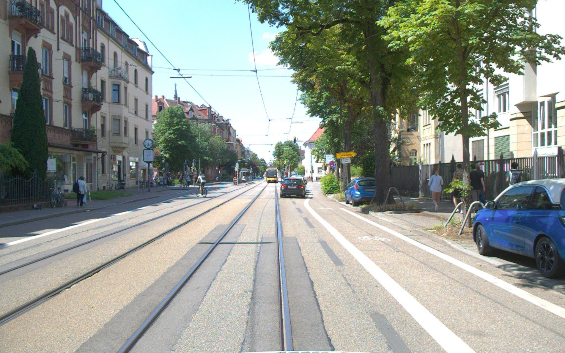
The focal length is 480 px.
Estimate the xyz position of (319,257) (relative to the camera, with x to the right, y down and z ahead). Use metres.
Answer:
(0.68, 1.44, 8.96)

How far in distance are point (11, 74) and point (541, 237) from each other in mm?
32387

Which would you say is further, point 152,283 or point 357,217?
point 357,217

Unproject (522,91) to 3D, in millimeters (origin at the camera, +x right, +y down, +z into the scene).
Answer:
(14192, -4774, 28239)

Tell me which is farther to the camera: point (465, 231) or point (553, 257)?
point (465, 231)

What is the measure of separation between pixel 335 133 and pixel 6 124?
25.3m

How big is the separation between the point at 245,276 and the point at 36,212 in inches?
649

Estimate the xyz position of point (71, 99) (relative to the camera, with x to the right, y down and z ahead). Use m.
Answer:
(-17.67, -6.11, 40.22)

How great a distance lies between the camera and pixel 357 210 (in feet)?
74.0

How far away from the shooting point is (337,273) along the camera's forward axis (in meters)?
7.45

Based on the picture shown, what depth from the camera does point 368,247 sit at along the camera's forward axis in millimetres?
10275

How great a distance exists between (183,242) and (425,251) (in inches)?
211

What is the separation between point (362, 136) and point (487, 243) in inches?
1325

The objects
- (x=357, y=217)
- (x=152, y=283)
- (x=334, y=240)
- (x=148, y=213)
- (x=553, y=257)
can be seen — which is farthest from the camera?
(x=148, y=213)

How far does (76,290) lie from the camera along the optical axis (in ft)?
21.2

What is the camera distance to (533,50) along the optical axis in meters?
10.8

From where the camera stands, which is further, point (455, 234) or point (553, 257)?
point (455, 234)

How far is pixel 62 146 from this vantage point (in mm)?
38448

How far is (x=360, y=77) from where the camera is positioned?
22.4 m

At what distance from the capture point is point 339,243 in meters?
10.9

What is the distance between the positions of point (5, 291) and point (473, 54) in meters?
10.9

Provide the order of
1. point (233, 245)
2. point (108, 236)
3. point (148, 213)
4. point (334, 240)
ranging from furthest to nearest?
point (148, 213), point (108, 236), point (334, 240), point (233, 245)

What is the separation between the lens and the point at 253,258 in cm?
896
